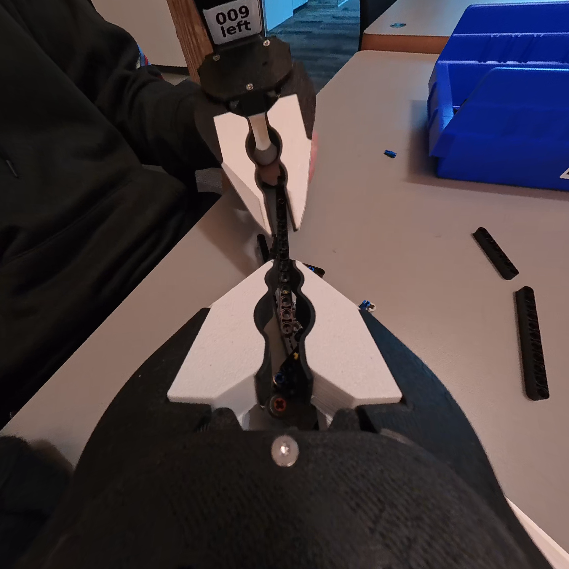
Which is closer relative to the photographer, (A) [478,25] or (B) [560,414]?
(B) [560,414]

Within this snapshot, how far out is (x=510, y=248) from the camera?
220 millimetres

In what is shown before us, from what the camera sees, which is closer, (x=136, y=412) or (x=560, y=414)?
(x=136, y=412)

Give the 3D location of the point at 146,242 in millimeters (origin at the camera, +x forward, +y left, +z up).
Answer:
(289, 167, 50)

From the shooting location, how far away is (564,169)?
0.772ft

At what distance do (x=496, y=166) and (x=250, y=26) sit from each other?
10.54 inches

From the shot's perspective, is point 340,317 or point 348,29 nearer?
point 340,317

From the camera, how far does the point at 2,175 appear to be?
0.218 metres

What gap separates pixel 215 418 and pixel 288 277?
0.098 metres

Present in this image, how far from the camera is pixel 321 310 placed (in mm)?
94

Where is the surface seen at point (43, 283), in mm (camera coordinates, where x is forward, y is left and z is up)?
(236, 239, 1)

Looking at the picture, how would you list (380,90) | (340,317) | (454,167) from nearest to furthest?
(340,317)
(454,167)
(380,90)

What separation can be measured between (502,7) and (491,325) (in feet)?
1.279

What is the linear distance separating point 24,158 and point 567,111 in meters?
0.488

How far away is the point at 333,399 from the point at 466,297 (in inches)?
7.48

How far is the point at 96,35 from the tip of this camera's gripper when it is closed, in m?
0.398

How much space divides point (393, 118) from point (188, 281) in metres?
0.384

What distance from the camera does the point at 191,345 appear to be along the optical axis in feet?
0.258

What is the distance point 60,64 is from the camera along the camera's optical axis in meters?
0.276

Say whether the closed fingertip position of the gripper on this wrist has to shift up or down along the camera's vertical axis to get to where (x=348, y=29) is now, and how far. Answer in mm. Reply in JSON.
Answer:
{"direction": "up", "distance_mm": 3387}

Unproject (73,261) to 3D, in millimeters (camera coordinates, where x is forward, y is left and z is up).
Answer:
(250, 221, 24)

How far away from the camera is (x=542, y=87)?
190mm

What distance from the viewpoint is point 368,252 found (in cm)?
22.9

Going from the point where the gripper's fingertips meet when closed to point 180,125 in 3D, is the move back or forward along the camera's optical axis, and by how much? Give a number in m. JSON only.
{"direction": "forward", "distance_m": 0.157}

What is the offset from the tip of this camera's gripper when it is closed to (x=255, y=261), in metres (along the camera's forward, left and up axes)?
(0.080, 0.029, 0.008)

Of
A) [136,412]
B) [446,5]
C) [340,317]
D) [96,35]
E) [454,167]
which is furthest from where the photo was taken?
[446,5]

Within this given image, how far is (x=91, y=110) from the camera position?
0.924 ft
